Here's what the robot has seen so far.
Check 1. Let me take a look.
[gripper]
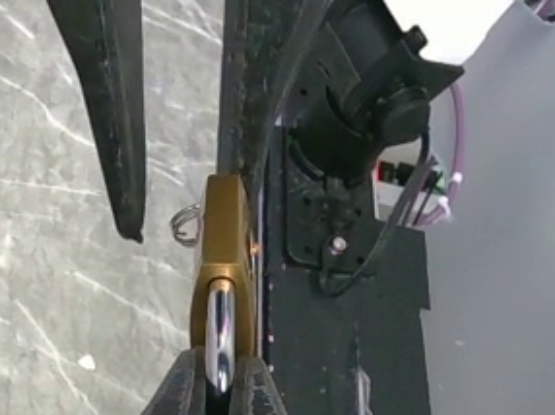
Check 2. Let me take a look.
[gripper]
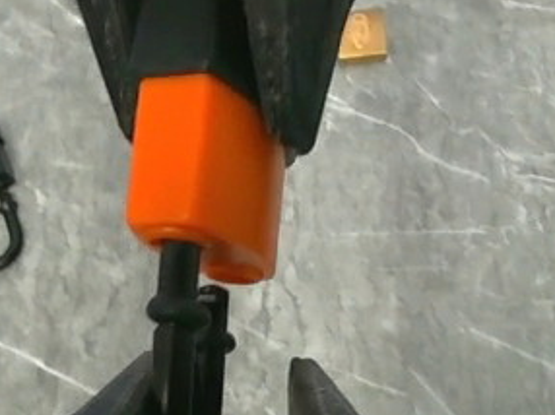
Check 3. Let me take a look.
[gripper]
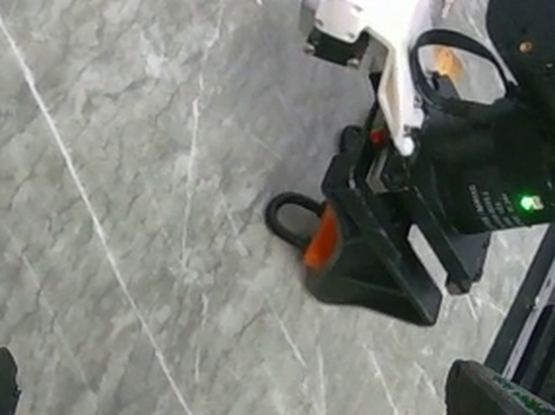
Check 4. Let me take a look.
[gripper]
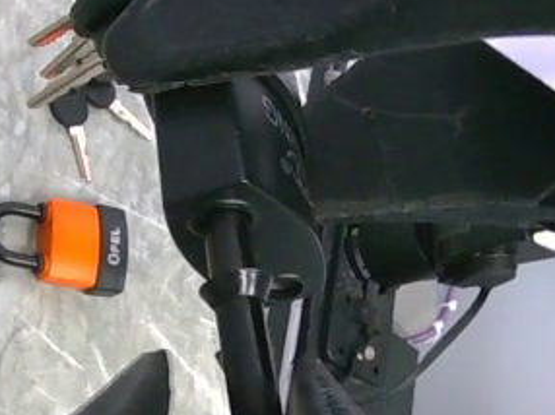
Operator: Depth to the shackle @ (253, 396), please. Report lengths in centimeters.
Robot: 11.5 centimeters.
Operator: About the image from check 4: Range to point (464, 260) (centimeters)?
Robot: 48.5 centimeters.
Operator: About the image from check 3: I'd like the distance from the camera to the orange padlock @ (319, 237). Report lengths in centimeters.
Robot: 42.8 centimeters.
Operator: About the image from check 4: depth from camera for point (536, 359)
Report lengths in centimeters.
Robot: 75.8 centimeters.
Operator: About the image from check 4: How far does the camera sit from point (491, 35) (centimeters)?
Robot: 12.2 centimeters.
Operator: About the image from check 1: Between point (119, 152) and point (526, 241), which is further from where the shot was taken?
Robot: Point (526, 241).
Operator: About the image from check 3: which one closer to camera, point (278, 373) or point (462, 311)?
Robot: Point (278, 373).
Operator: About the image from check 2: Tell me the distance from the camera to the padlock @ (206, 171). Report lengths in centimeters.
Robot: 12.1 centimeters.
